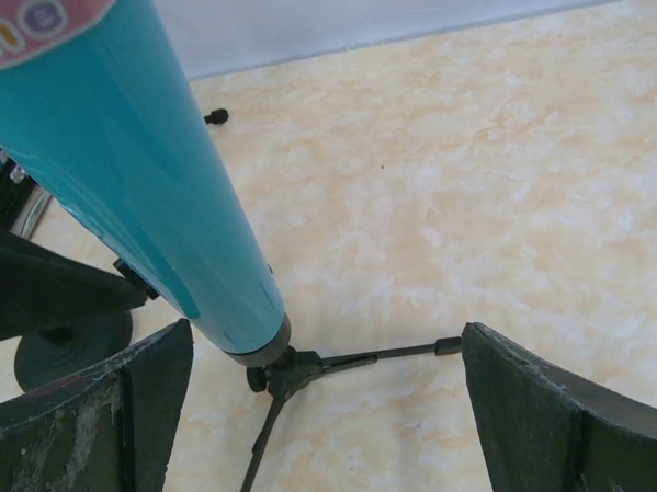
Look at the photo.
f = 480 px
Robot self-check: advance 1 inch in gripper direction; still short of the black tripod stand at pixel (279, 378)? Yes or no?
yes
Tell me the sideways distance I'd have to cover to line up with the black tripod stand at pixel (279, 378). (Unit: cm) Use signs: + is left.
3.7
